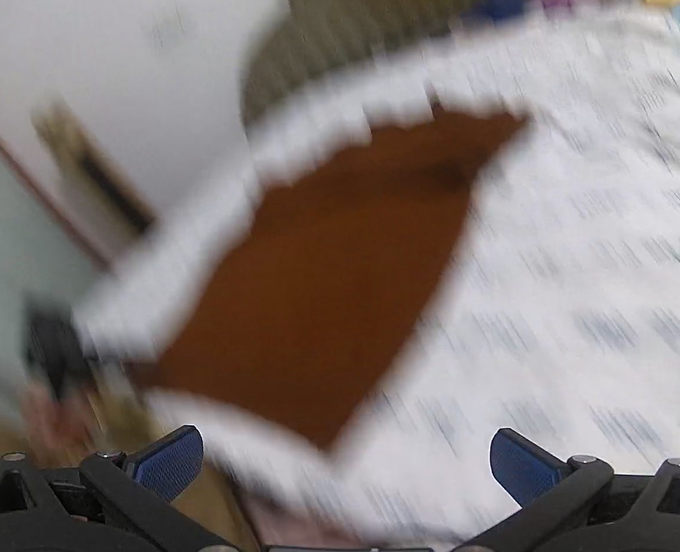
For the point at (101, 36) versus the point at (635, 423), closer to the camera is the point at (635, 423).
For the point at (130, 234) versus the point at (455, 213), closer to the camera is the point at (455, 213).
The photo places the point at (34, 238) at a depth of 1.2m.
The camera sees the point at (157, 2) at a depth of 1.2m.
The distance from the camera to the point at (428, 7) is 1.4m.
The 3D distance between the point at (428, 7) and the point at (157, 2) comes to 1.0m.
